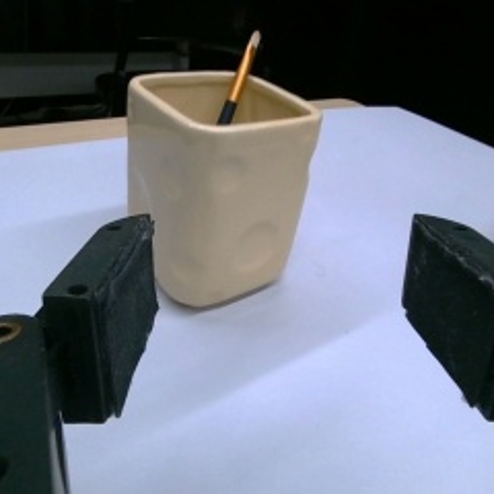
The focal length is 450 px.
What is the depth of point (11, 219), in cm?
30.9
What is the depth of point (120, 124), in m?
0.519
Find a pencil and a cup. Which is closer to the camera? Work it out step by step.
Pencil: at (227, 110), depth ≈ 25.9 cm
Cup: at (217, 175), depth ≈ 20.2 cm
Depths: 20.2 < 25.9
Answer: cup
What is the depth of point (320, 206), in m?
0.385
